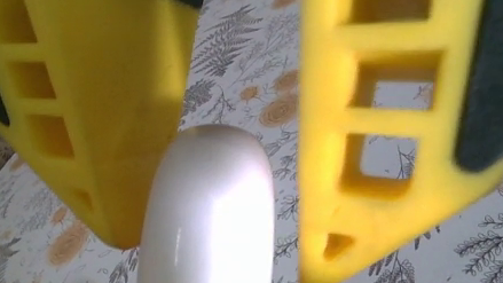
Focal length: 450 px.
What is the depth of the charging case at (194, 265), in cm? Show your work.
Physical span ≈ 1.9 cm
Opposite edges: (139, 261), (271, 272)
Span in pixels = √((271 - 139)² + (272 - 261)²) = 132 px
Distance from the camera = focal length · physical span / span in pixels = 450 · 1.9 / 132 = 6.5 cm
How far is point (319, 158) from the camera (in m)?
0.06
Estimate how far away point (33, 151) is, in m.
0.09
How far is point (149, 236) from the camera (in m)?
0.07
